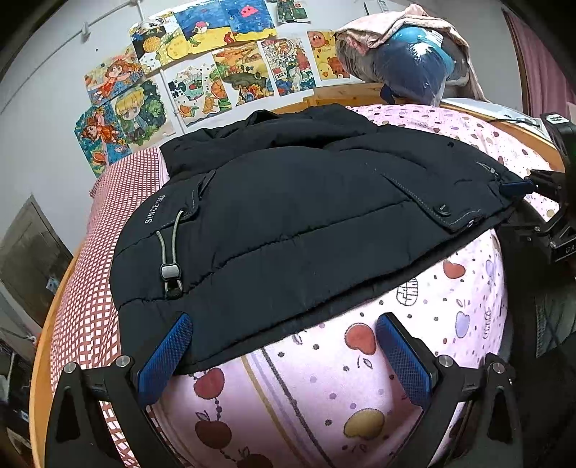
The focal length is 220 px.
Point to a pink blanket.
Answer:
(384, 26)

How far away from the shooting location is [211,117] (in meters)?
0.958

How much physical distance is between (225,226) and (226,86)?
1148mm

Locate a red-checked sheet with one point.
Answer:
(90, 298)

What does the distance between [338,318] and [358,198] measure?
0.280 ft

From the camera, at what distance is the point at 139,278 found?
0.424 ft

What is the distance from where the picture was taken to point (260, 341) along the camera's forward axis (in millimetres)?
107

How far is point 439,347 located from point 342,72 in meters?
1.597

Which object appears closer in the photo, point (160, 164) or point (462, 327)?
point (462, 327)

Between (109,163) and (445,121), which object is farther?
(109,163)

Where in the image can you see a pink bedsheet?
[449, 295]

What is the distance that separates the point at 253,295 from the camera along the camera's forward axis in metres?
0.119

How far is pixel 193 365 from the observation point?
0.101 metres

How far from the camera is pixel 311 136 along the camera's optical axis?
0.347m

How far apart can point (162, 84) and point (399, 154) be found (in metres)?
1.150

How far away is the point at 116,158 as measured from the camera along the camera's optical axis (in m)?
0.825

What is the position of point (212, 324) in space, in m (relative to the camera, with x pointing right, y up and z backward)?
(-0.039, -0.041, -0.112)

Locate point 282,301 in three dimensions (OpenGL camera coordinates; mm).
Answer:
(-1, -27, -114)

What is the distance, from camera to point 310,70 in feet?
3.300

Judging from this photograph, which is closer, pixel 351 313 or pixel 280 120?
pixel 351 313
